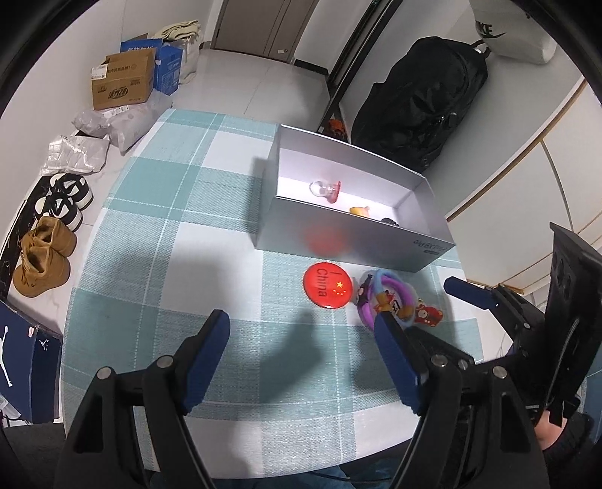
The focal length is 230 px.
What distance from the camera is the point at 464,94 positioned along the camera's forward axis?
30.2cm

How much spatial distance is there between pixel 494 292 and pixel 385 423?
0.504 ft

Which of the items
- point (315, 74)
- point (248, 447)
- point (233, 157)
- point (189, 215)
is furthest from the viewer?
point (315, 74)

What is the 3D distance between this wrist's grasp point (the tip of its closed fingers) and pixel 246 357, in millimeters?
51

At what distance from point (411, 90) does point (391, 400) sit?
555 millimetres

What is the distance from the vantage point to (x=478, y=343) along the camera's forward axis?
0.226m

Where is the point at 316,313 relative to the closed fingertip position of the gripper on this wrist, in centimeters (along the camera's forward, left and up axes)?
(4.8, -1.3, -1.0)

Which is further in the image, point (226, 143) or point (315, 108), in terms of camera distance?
point (315, 108)

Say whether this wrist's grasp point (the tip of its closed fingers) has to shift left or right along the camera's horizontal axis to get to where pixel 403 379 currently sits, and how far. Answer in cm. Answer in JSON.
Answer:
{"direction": "right", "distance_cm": 3.9}

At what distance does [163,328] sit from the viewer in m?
0.131

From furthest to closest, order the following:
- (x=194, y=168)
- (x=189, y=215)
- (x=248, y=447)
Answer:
1. (x=194, y=168)
2. (x=189, y=215)
3. (x=248, y=447)

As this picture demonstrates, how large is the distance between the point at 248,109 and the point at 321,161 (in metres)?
1.106

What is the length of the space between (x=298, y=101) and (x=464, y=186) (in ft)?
4.194

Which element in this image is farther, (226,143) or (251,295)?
(226,143)

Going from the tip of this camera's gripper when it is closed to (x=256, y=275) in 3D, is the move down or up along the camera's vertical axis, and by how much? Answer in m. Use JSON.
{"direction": "up", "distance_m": 0.020}

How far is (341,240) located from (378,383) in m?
0.124

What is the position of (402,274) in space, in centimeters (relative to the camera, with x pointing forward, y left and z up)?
(23.3, -10.9, -1.9)

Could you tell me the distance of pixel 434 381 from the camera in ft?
0.200

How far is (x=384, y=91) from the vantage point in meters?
0.465

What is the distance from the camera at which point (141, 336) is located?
12.1cm

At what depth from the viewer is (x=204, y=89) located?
102.2 cm

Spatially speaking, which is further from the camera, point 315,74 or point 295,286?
point 315,74

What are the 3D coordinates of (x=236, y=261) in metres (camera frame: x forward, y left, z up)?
(0.176, 0.050, -0.004)

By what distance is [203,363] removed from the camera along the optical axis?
77 millimetres

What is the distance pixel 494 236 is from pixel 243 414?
756mm

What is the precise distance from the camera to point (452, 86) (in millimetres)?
295

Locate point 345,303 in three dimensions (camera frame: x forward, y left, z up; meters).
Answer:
(0.184, -0.037, -0.038)
